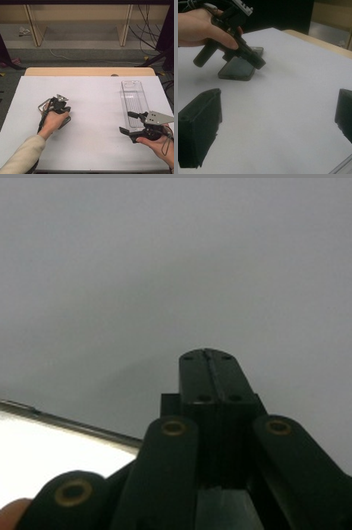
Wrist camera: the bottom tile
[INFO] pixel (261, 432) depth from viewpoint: 3 inches
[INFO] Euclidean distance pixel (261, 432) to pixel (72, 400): 3 inches
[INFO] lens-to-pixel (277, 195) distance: 7 inches
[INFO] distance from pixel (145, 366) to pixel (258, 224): 4 inches
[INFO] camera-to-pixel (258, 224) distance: 7 inches
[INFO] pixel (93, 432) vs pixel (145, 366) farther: Pixel (145, 366)
